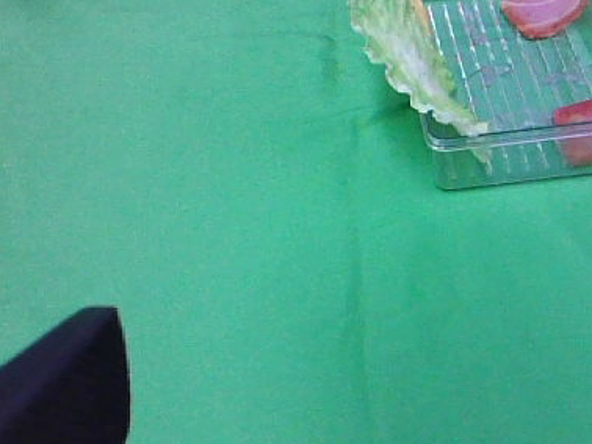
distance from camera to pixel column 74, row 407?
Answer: Somewhere near 10.6 centimeters.
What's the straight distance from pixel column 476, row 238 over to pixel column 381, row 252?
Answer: Somewhere around 5.3 centimeters.
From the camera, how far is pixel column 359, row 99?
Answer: Looks like 49.3 centimeters.
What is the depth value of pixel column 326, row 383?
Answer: Around 38.4 centimeters.
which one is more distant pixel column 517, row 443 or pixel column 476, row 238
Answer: Pixel column 476, row 238 is farther.
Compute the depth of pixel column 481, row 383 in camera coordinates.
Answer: Close to 37.3 centimeters.
